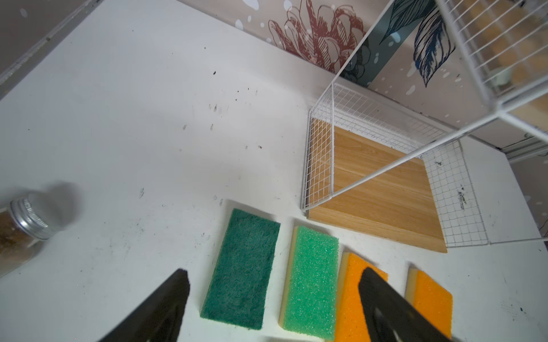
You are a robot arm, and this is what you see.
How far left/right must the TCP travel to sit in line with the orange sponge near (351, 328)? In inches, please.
4.1 in to the right.
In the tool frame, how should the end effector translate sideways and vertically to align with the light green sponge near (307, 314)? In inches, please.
1.7 in to the right / 6.8 in down.
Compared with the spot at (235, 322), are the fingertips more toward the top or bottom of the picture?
Top.
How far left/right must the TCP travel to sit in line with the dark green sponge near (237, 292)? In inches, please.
1.6 in to the left.
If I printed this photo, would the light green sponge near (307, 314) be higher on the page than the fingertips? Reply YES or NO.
NO.
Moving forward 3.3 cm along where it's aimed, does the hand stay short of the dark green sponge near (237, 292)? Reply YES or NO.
YES.
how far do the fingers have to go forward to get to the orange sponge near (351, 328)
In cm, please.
7.3 cm.
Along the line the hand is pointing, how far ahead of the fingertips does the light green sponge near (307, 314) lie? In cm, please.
7.5 cm.
